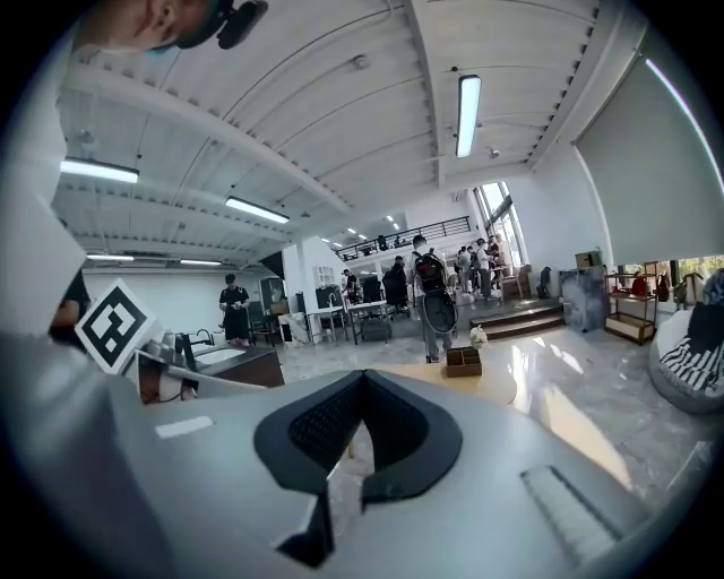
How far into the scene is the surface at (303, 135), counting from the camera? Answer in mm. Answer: around 1476 millimetres
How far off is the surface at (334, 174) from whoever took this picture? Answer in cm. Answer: around 230.8 centimetres
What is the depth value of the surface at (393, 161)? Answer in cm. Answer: around 218.5 centimetres
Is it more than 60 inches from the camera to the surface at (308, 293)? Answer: yes
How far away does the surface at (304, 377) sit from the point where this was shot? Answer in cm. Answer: around 206.3 centimetres
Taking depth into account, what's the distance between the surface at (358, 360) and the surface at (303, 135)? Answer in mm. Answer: around 3056 millimetres
